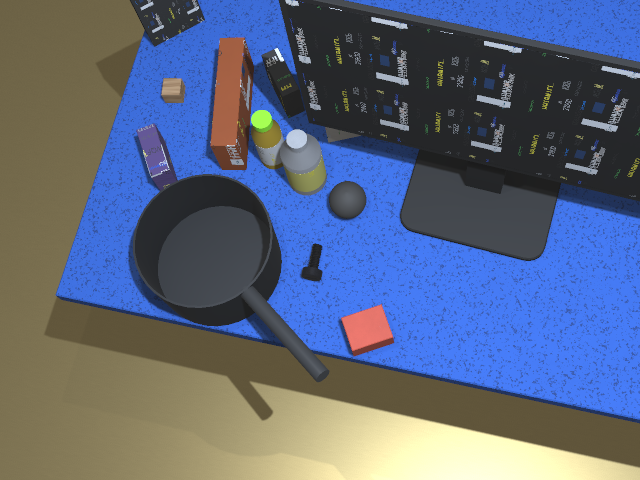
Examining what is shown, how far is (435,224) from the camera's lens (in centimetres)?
136.6

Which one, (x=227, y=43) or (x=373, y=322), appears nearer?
(x=373, y=322)

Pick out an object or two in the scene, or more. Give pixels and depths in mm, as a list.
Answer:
- box (232, 104): 1377 mm
- monitor (471, 116): 1149 mm

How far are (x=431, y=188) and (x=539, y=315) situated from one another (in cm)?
24.9

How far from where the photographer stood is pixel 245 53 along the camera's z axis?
1423 mm

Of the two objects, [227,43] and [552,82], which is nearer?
[552,82]

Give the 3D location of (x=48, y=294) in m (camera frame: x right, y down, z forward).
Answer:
(-0.706, 0.142, 2.370)

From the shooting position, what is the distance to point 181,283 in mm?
1382

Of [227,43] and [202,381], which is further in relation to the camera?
[202,381]

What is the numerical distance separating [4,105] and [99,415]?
37.07 inches

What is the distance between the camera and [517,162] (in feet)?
4.04

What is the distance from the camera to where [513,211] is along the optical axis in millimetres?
1361

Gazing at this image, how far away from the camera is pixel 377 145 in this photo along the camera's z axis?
4.692 feet

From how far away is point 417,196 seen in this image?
4.541 ft

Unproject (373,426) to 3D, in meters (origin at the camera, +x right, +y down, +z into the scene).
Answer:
(0.128, 0.445, 2.174)

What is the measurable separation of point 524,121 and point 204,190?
49.3cm

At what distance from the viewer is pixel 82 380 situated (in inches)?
89.90

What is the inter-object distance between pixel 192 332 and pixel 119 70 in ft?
2.63
